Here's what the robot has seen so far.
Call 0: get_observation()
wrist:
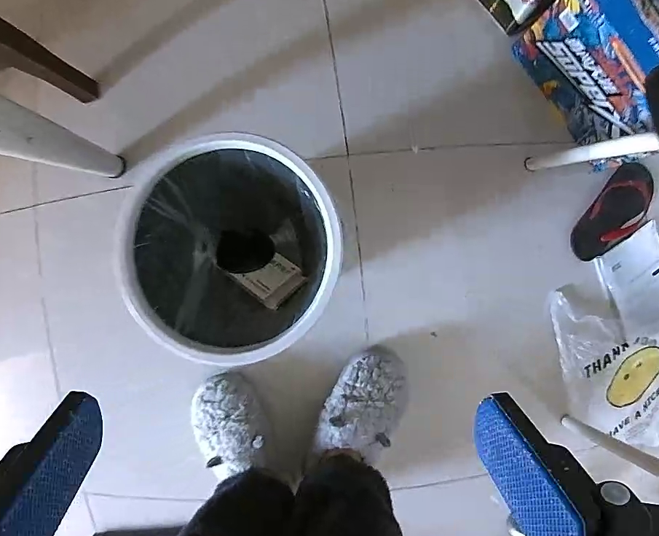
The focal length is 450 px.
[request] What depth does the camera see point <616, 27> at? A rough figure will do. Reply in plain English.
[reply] About 0.44 meters from the camera.
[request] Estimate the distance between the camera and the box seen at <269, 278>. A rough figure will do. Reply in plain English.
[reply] The depth is 0.62 meters.
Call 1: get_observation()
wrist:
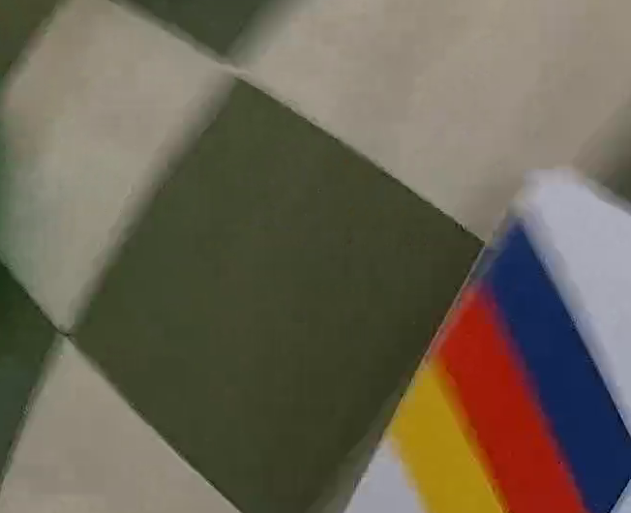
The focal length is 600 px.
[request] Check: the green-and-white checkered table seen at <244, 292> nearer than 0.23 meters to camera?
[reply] yep
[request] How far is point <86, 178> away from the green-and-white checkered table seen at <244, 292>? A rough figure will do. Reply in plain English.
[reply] approx 0.06 meters
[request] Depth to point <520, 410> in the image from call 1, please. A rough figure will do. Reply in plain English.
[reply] I'd say 0.11 meters.
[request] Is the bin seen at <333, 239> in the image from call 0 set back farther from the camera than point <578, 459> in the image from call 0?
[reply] nope
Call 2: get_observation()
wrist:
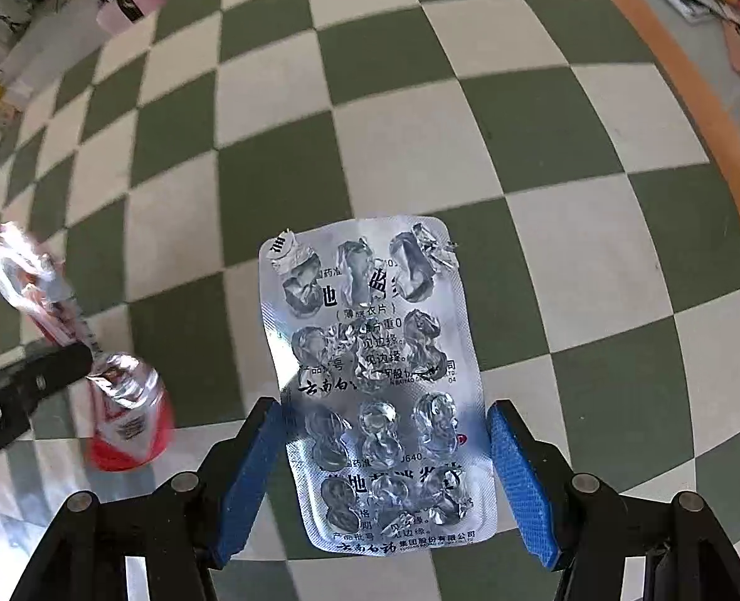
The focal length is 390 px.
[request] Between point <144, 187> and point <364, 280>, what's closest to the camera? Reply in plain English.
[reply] Point <364, 280> is closest.
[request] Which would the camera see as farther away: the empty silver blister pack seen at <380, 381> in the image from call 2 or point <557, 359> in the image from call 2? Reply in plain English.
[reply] Point <557, 359> in the image from call 2 lies farther out.
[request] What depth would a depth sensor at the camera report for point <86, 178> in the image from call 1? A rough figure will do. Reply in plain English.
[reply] The depth is 0.16 meters.
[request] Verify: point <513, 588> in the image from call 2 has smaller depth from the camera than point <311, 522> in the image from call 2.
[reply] nope
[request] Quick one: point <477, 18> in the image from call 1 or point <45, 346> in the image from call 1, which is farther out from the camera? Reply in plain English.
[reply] Point <45, 346> in the image from call 1 is farther.
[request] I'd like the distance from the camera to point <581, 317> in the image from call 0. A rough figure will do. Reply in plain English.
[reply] 0.71 meters from the camera.
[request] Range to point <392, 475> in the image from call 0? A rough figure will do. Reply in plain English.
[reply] The camera is 0.74 meters from point <392, 475> in the image from call 0.
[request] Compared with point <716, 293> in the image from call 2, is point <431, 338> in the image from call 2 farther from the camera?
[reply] nope
